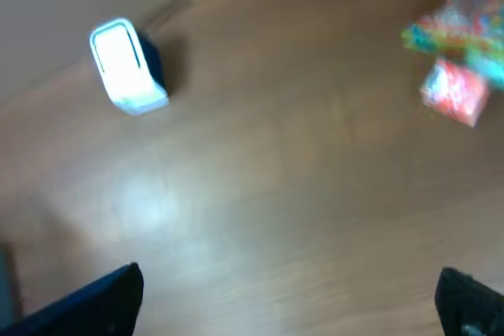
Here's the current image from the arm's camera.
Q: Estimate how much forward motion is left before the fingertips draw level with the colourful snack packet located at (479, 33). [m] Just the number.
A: 0.348
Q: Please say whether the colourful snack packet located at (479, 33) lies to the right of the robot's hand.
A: Yes.
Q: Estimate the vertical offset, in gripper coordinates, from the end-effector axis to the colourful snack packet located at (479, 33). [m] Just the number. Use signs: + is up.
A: 0.068
